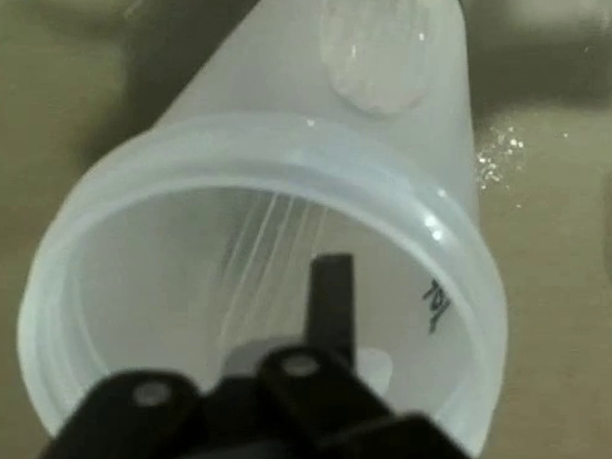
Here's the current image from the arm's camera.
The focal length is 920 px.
Looking at this photo, what's the depth of the point at (x=527, y=299) (millimeters)?
about 368 mm
Checking: how far is the point at (x=320, y=409) from my camera right now (millimeters)?
about 112 mm
What's the camera's distance to the point at (x=433, y=122) (millimeters)?
about 194 mm
The point at (x=58, y=55) — depth (millimeters)?
about 351 mm
For the log: distance between the point at (x=233, y=20) and the point at (x=433, y=122) (millimeters)?
about 155 mm
Give me the range from the camera to the point at (x=564, y=289). [millimeters]
about 362 mm
